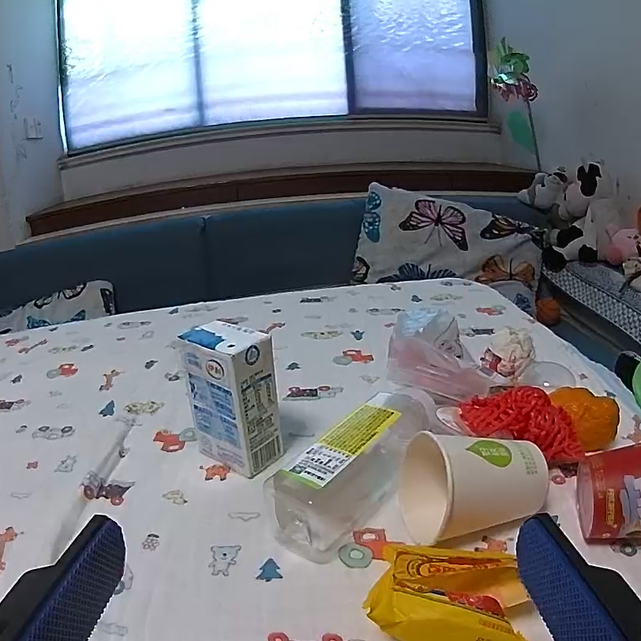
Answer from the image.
1. Which is more close to camera, the yellow wrapper or the milk carton?
yellow wrapper
2. How long is the milk carton (cm)?
11.6
3. What distance separates the yellow wrapper located at 442,602 from the milk carton located at 227,360 (cm)?
20.6
